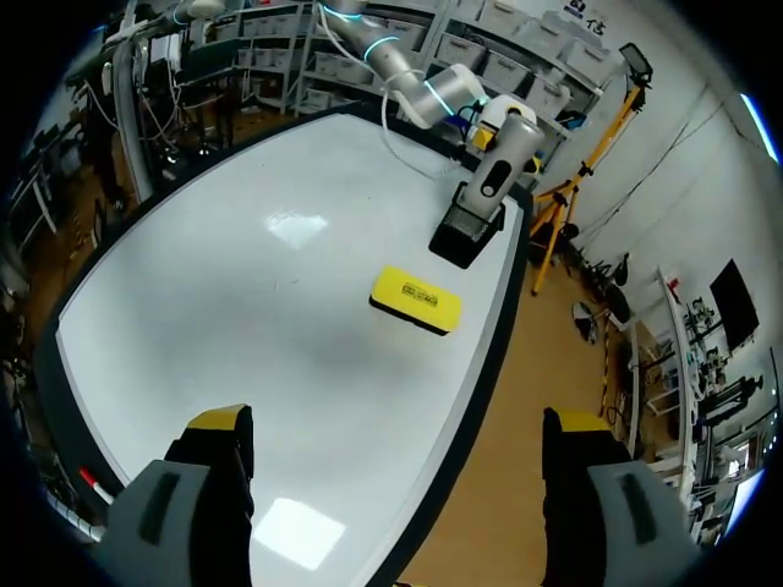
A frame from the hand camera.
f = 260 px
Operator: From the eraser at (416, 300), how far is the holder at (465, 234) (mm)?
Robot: Roughly 126 millimeters.
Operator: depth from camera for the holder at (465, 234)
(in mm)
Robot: Close to 349 millimeters.
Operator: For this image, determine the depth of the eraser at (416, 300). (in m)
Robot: It's 0.306 meters away.
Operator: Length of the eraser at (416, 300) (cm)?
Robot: close to 11.3 centimeters
